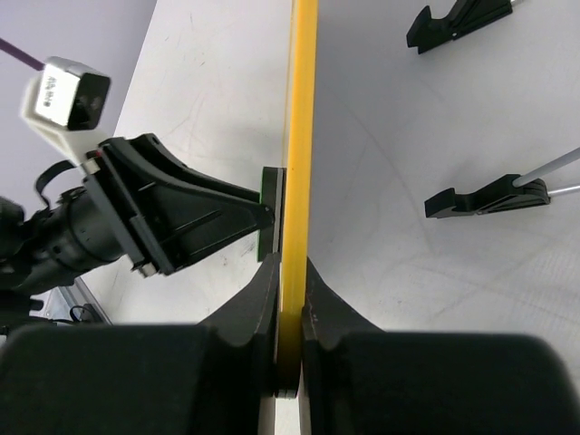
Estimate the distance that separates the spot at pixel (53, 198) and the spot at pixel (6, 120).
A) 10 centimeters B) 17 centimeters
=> B
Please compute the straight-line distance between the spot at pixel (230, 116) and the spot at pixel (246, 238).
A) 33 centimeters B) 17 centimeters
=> B
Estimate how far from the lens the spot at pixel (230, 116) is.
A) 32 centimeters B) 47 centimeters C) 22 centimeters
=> B
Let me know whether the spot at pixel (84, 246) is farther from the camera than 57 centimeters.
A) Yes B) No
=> B
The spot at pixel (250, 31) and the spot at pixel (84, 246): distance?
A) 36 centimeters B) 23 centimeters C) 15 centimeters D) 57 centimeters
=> A
